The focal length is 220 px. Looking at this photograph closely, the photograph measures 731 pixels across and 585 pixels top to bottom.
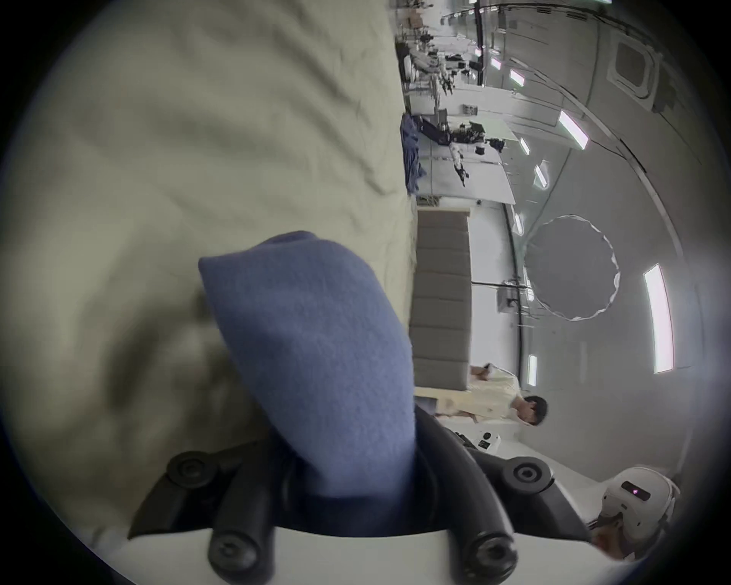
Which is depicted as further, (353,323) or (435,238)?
(435,238)

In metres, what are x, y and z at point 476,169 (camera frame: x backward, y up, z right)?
(-2.802, 1.954, 1.759)

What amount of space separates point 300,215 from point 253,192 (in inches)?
1.85

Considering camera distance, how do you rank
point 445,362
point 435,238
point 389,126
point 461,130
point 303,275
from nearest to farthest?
point 303,275
point 389,126
point 445,362
point 435,238
point 461,130

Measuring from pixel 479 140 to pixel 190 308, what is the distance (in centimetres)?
297.5

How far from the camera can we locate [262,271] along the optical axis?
2.36 inches

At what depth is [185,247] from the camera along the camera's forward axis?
0.063 meters

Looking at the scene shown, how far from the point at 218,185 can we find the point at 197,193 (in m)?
0.012

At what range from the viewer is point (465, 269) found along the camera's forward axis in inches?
46.21

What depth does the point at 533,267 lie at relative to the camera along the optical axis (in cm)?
133.8

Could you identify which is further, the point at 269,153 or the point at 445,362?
the point at 445,362

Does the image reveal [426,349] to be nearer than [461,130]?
Yes

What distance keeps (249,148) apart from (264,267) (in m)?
0.072

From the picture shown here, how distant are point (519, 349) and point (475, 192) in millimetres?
4246

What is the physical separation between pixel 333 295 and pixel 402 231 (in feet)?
2.214

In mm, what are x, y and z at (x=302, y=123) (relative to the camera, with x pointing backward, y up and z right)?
(-115, 116, -43)

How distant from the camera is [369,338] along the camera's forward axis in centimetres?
6.3

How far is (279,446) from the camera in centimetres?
5.8

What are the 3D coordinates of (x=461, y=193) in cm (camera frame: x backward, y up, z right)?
(-265.9, 140.3, 135.5)

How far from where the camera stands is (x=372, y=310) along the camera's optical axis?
0.214 ft

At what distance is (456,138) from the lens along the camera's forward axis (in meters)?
2.055

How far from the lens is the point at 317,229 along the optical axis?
165 mm

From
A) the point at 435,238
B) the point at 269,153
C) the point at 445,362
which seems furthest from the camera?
the point at 435,238
